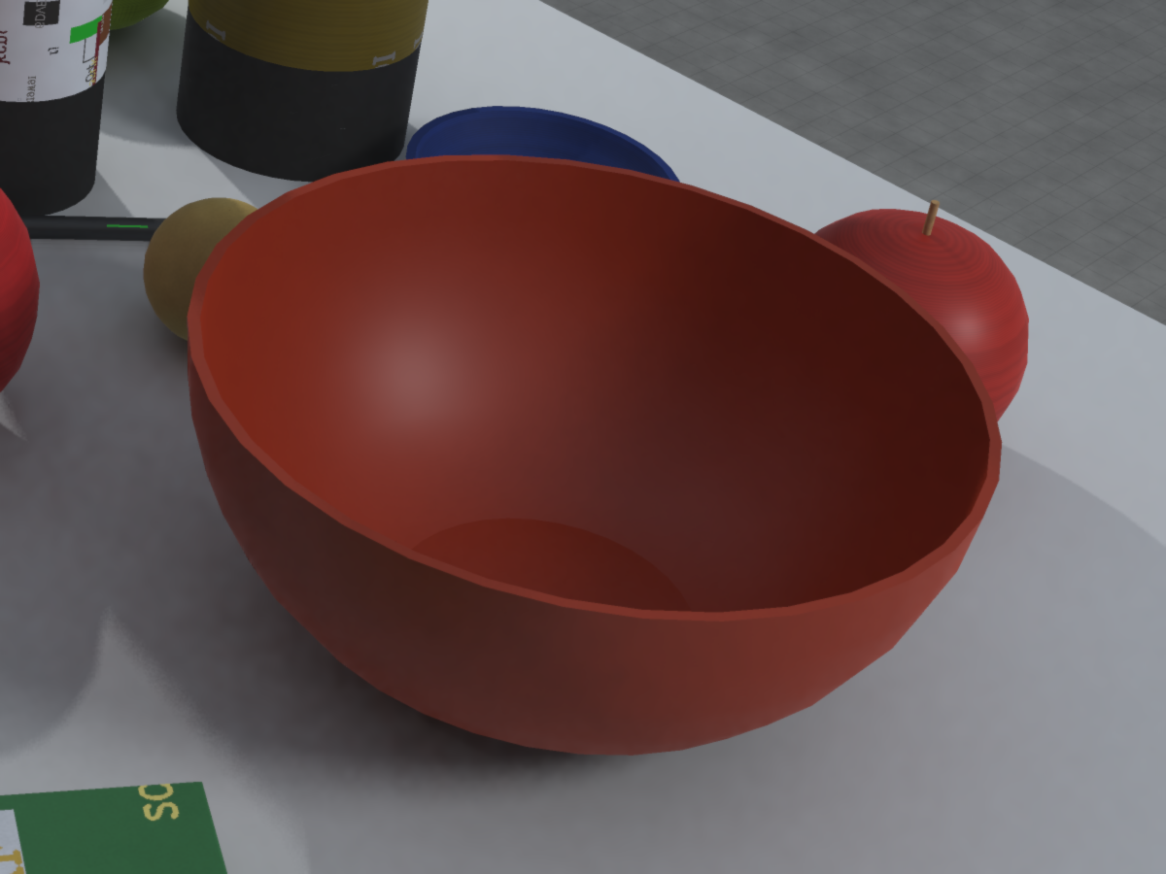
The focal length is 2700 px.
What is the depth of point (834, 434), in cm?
72.2
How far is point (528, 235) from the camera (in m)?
0.740
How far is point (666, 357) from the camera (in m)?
0.746
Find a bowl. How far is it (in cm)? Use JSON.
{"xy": [581, 446], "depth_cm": 74.4}
